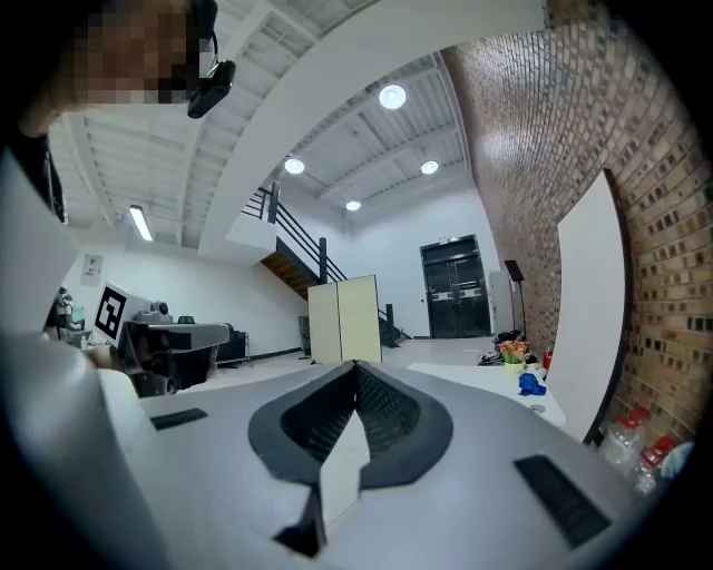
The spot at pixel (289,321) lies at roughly 16 ft from the camera.
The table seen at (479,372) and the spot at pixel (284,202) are 20 ft apart.
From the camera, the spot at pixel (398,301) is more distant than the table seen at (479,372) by 17 ft.
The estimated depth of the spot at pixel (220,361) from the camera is 9 ft.
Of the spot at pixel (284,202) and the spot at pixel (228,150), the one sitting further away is the spot at pixel (284,202).
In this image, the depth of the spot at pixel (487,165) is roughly 9 ft.
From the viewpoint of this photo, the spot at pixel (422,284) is 19 ft away.
